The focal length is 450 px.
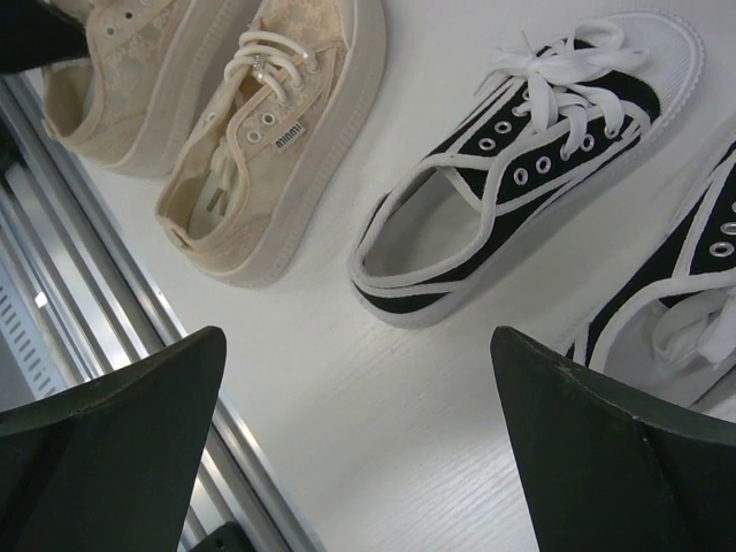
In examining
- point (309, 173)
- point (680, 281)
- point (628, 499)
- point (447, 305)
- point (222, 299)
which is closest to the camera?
point (628, 499)

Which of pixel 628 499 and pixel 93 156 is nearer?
pixel 628 499

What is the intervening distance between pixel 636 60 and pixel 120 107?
0.324m

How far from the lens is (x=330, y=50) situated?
0.300m

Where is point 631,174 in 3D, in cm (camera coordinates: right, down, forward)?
(16.7, -6.7, 28.2)

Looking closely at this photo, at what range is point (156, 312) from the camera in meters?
0.387

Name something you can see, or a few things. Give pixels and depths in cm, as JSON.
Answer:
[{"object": "black-and-white shoe", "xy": [506, 173], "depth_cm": 22.7}]

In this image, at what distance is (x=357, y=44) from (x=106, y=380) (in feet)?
0.917

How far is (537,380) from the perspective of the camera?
11.2 centimetres

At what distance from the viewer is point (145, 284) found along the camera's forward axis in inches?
15.49

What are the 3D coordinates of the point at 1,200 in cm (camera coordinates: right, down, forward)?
(-37.6, -8.1, 45.7)

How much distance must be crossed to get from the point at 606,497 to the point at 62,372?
0.466 meters

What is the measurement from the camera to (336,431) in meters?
0.329

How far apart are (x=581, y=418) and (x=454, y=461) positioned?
0.761 ft

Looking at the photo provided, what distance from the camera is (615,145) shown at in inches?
9.55

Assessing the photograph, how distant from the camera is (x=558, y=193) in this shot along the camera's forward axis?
9.62 inches

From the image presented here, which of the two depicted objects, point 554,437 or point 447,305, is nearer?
point 554,437

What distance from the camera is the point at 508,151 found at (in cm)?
22.3
